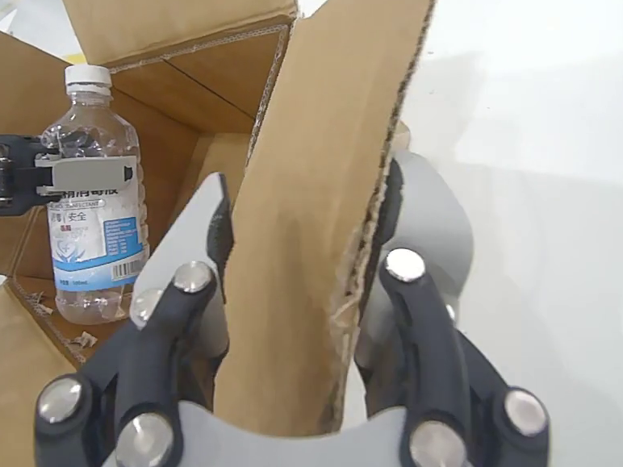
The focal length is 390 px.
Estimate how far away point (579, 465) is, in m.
0.196
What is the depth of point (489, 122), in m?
0.286
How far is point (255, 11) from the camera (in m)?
0.211
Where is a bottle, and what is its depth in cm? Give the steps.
Position in the image: (98, 231)
Opposite edges: (84, 65), (105, 322)
Size in pixels = √((105 - 84)² + (322 - 65)²) = 258 px
Real size ≈ 18.9 cm
Depth = focal length × real size / size in pixels = 390 × 18.9 / 258 = 28.6 cm
